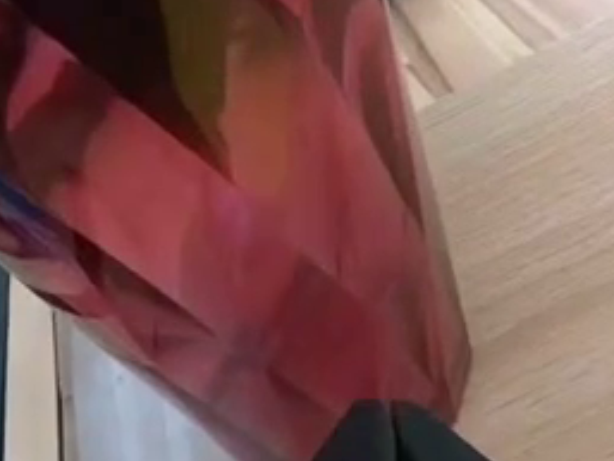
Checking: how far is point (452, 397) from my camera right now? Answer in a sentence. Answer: The depth is 16.4 centimeters.
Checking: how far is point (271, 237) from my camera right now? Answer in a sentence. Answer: The depth is 12.0 centimeters.
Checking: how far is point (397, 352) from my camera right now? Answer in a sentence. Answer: The depth is 14.7 centimeters.
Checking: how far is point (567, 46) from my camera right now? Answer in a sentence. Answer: The depth is 24.8 centimeters.
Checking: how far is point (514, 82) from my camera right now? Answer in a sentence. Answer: The depth is 24.4 centimeters.
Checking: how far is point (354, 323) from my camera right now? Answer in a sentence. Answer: The depth is 13.7 centimeters.
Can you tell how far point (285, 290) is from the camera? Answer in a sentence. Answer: It's about 12.7 centimeters away.
